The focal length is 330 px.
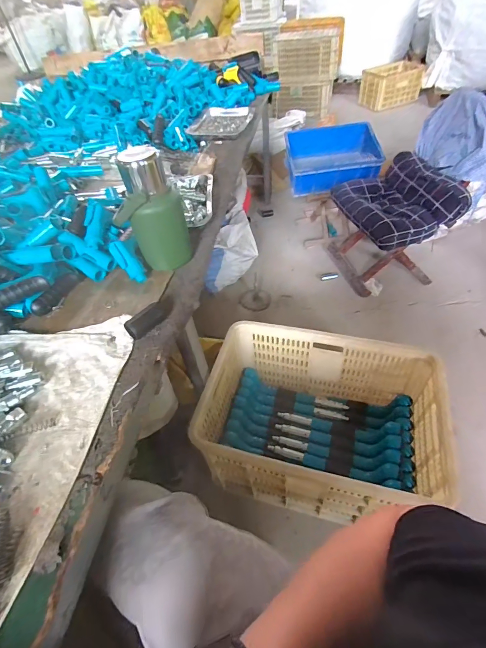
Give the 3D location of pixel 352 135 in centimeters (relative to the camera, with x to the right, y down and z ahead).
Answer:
(51.5, -88.6, 157.1)

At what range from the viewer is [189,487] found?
85.2cm

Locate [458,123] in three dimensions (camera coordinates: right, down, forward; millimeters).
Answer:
(742, -691, 1152)

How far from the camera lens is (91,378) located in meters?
0.49

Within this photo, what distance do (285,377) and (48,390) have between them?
697 millimetres

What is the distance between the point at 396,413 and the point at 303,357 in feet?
0.98

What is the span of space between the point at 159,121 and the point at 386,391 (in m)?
1.11

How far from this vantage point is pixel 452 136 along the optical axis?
116.2 cm

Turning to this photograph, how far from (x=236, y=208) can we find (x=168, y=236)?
1245mm

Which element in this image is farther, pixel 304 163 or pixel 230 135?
pixel 304 163

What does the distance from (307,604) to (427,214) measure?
120.7cm

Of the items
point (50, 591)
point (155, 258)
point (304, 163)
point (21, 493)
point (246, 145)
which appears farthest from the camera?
point (304, 163)

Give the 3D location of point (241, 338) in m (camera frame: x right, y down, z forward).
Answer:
(-0.003, 0.040, 0.935)

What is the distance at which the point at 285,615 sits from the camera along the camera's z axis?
28.9cm

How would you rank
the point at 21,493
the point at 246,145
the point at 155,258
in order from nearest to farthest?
the point at 21,493 → the point at 155,258 → the point at 246,145

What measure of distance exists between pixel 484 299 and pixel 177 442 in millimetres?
1310

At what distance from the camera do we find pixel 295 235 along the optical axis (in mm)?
1685

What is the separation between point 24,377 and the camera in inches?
19.15

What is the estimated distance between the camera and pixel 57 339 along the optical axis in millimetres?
545

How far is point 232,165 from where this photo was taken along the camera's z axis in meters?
0.94

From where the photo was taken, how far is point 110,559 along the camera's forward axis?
0.41m

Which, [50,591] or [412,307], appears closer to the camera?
[50,591]
